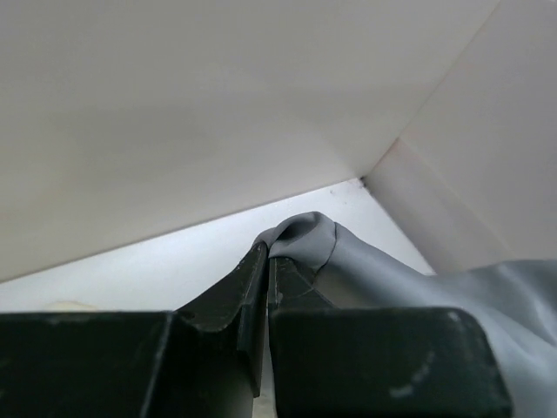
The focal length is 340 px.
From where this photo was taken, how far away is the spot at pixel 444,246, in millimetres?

Around 821mm

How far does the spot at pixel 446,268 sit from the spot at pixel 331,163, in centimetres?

Around 38.9cm

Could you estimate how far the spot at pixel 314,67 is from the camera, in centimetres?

Around 47.2cm

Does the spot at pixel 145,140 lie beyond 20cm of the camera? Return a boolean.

True

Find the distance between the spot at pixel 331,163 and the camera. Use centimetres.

Around 76.7cm

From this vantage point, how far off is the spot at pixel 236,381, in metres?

Around 0.063m

